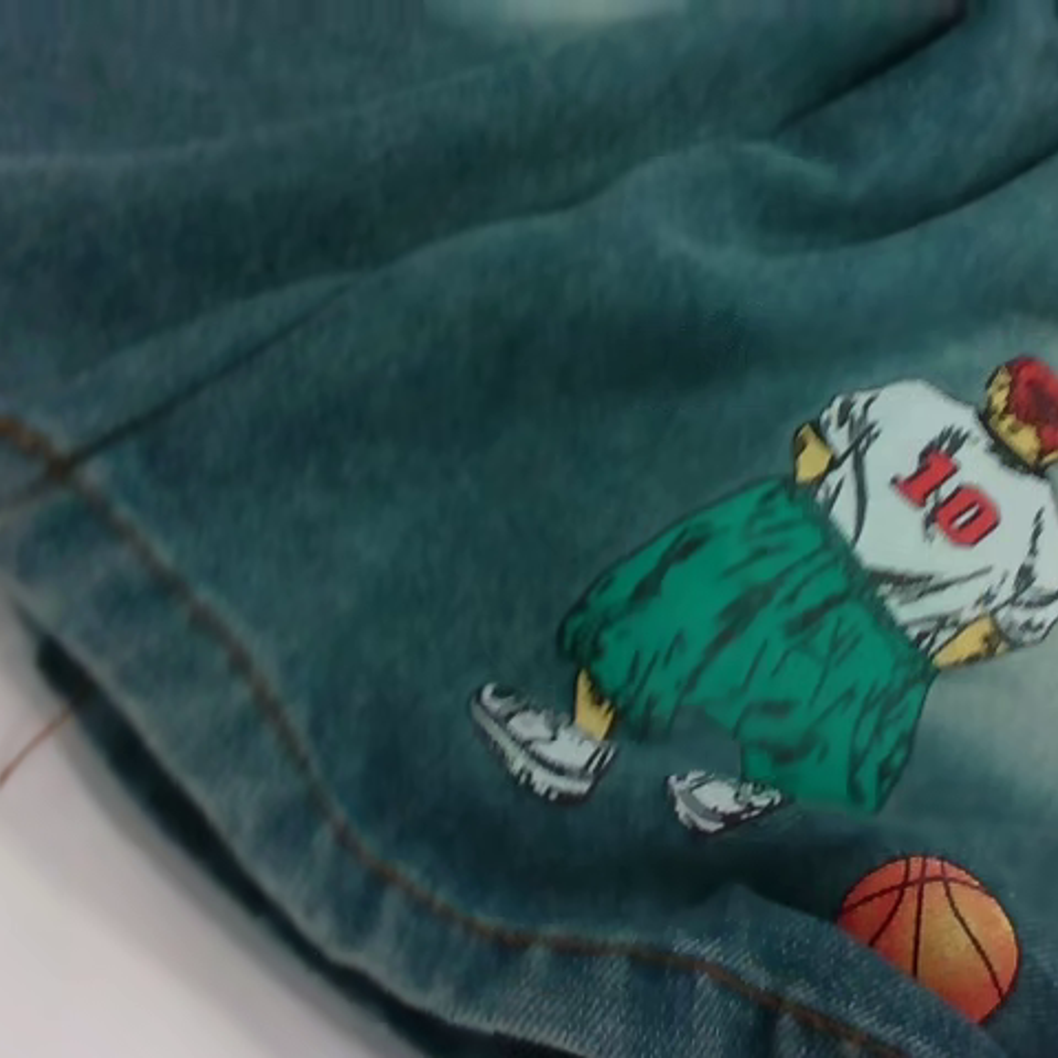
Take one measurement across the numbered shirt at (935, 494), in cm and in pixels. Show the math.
Real size ≈ 5.6 cm
Edges: (869, 391), (1029, 641)
Size in the image = √((1029 − 869)² + (641 − 391)²) = 297 px
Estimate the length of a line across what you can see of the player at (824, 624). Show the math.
Real size ≈ 5.2 cm
Edges: (729, 498), (911, 739)
Size in the image = √((911 − 729)² + (739 − 498)²) = 302 px
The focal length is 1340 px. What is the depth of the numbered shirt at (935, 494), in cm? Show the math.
Distance = focal length × real size ÷ size in the image = 1340 × 5.6 ÷ 297 = 25.3 cm
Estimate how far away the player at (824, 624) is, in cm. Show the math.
Distance = focal length × real size ÷ size in the image = 1340 × 5.2 ÷ 302 = 23.1 cm
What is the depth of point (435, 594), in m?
0.204
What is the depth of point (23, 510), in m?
0.175
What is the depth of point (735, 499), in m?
0.235
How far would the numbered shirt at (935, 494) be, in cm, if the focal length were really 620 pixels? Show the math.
Distance = focal length × real size ÷ size in the image = 620 × 5.6 ÷ 297 = 11.7 cm
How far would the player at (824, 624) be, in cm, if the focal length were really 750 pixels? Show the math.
Distance = focal length × real size ÷ size in the image = 750 × 5.2 ÷ 302 = 12.9 cm
